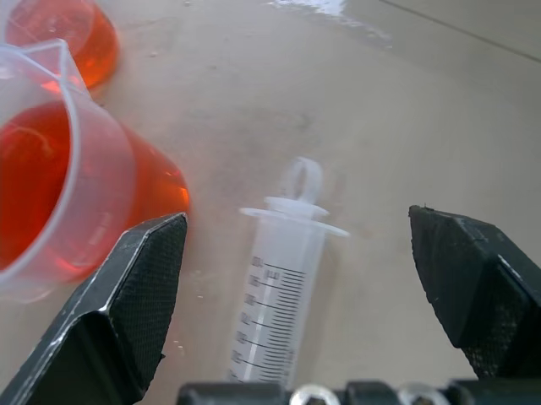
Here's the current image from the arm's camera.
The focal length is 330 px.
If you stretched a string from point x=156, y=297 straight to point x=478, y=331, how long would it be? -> 68 millimeters
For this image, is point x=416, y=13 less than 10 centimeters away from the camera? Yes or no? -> No
